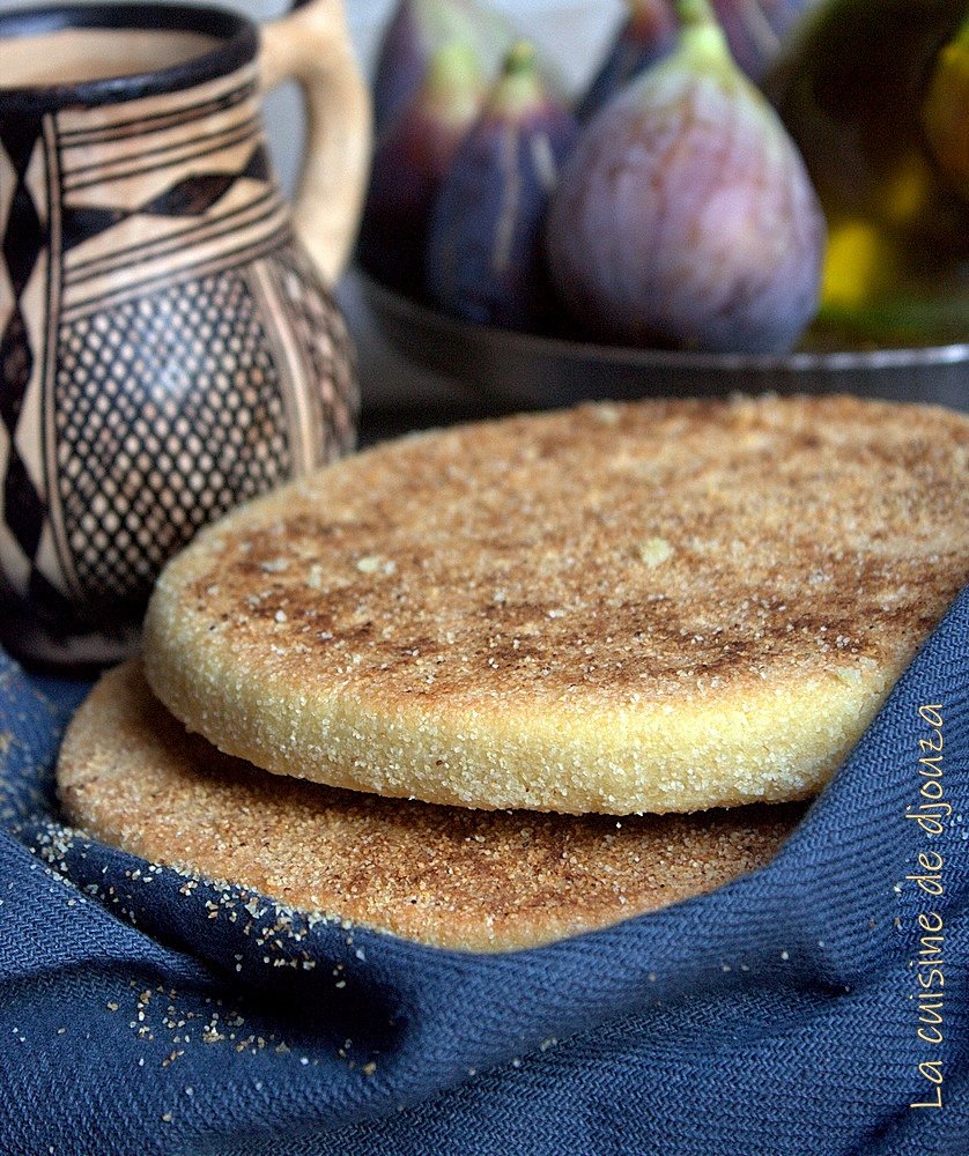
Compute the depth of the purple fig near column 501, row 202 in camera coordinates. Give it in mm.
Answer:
454 mm, roughly.
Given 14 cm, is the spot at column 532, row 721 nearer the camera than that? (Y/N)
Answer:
N
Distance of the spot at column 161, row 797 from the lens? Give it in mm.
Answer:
It's 326 mm away.
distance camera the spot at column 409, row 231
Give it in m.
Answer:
About 0.488 m from the camera.
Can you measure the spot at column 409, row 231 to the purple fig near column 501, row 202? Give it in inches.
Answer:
Estimated: 1.6 in.
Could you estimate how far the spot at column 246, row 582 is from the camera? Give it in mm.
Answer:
It's roughly 344 mm from the lens.
